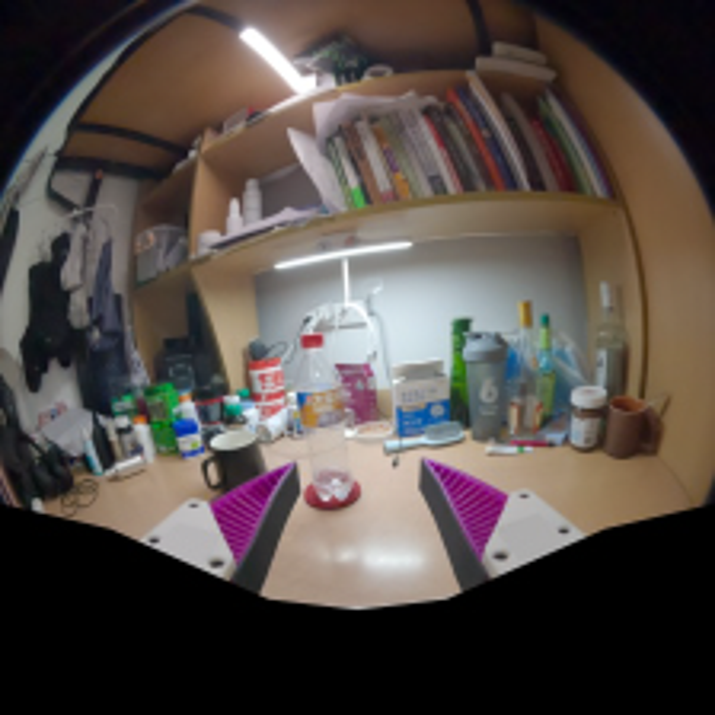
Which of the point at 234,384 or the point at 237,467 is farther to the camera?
the point at 234,384

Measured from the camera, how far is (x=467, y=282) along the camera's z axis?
766 millimetres

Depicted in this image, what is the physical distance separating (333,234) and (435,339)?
1.492ft

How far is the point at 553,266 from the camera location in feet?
2.15

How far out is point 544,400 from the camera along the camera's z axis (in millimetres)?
504

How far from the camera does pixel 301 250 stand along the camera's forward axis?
639mm

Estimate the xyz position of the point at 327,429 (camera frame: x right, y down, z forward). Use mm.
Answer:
(-42, 96, 356)

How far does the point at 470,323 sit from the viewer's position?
1.982 feet

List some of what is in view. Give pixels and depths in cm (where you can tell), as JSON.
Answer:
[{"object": "brown cup", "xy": [630, 422]}, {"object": "dark mug", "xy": [234, 464], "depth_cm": 39.5}, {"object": "small clear glass", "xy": [330, 489]}, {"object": "wooden desk", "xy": [359, 544], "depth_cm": 29.2}, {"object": "white box", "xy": [419, 400], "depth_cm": 60.8}, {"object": "red-and-white jar", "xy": [269, 387], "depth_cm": 76.7}]

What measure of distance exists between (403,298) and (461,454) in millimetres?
508

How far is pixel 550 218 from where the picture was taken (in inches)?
17.32

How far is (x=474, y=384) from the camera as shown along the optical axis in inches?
20.91

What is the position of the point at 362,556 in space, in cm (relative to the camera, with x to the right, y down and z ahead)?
(0.4, 23.9, 26.8)

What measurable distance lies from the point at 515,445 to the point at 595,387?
0.21 m

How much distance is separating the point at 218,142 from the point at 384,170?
51.0 cm

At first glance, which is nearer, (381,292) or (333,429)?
(333,429)

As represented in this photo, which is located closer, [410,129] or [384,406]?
[410,129]

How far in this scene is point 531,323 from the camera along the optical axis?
1.541 feet
